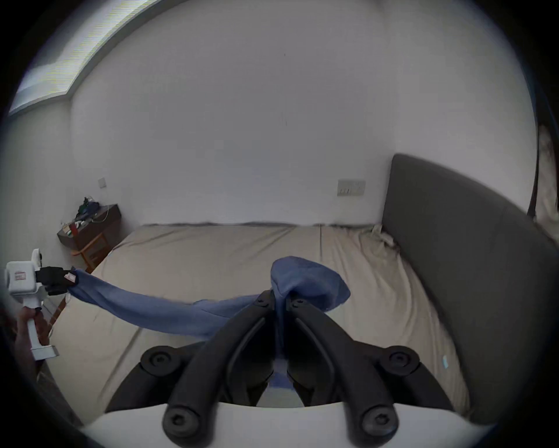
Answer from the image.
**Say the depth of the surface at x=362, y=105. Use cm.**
~67.9 cm

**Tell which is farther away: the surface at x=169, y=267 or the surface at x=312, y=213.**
the surface at x=312, y=213

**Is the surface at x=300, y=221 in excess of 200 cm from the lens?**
no

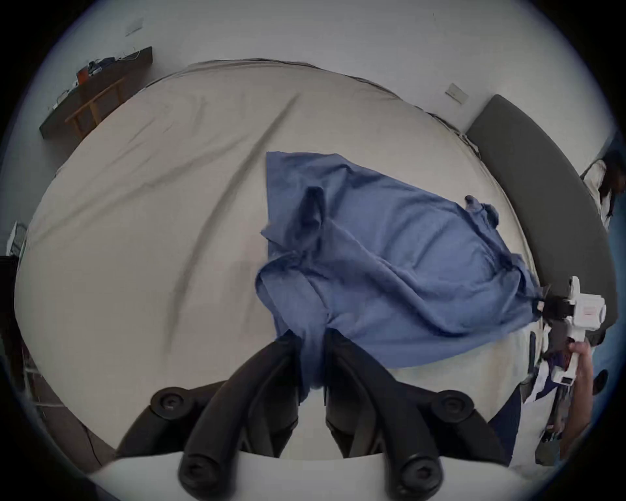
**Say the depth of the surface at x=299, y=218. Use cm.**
~22.7 cm

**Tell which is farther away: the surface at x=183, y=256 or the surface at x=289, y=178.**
the surface at x=289, y=178

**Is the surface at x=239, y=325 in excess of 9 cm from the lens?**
yes

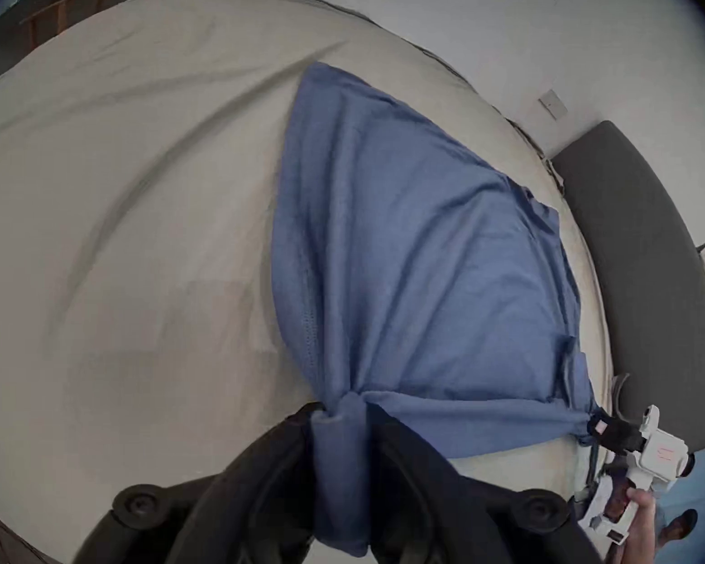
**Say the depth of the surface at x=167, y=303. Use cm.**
~12.8 cm

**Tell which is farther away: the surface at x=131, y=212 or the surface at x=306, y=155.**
the surface at x=306, y=155

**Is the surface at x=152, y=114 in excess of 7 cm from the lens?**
yes

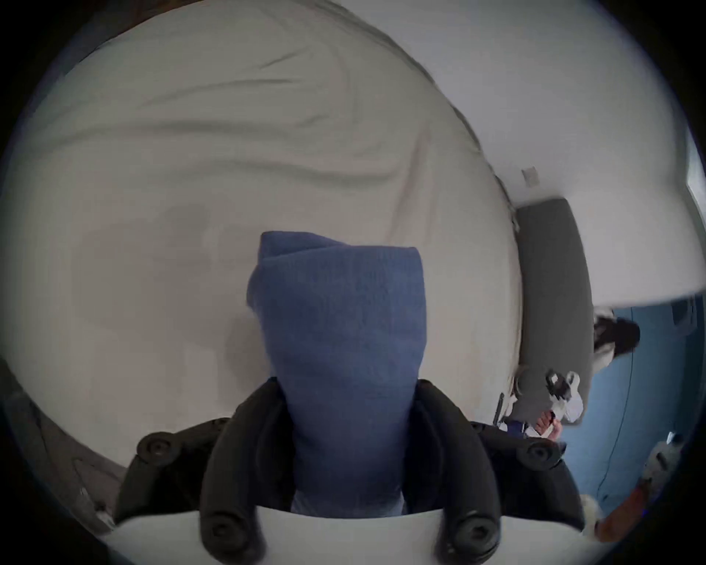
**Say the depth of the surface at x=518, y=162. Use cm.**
~92.5 cm

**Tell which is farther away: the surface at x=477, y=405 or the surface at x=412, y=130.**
the surface at x=477, y=405

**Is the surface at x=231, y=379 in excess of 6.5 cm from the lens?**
yes

